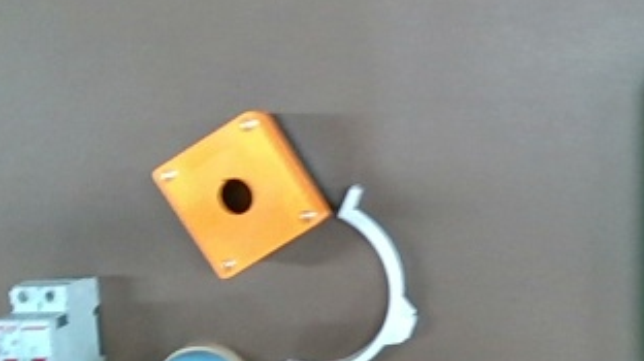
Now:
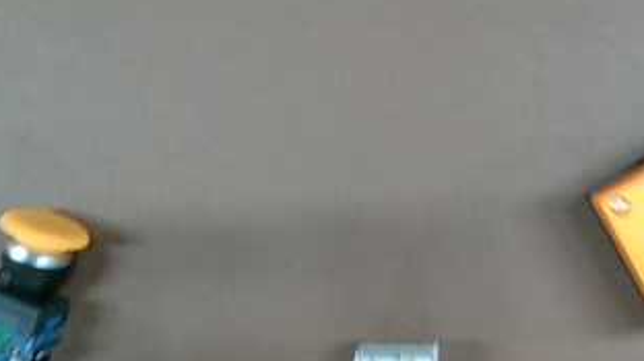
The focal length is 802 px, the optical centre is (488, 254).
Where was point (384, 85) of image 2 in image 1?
[36, 91]
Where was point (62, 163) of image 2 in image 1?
out of view
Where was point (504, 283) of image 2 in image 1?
[138, 232]
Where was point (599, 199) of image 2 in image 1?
[154, 171]
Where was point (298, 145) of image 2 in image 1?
out of view
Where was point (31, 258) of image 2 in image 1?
out of view
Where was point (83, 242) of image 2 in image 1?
out of view
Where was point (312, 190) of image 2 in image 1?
out of view
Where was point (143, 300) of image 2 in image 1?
out of view
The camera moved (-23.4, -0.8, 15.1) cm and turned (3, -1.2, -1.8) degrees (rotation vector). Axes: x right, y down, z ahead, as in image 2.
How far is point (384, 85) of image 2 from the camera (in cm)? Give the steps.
In image 1: (36, 91)
Lens distortion: small
With the camera's turn undone = (36, 91) rotated by (-3, 1.2, 1.8) degrees = (67, 122)
Shift in x = 67 - 384 = -317 px
Pixels from centre = 67 - 488 = -421 px
Depth = (focal length · move right - pixels from centre · move ahead) / shift = (802 · (-23.4) - (-421) · 15.1) / (-317) = (-18766.8 - (-6357.1)) / (-317) = -12409.7 / (-317) = 39.1 cm
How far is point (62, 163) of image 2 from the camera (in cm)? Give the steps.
In image 1: out of view, so can't triangulate
Depth by eye ≈ 39.3 cm
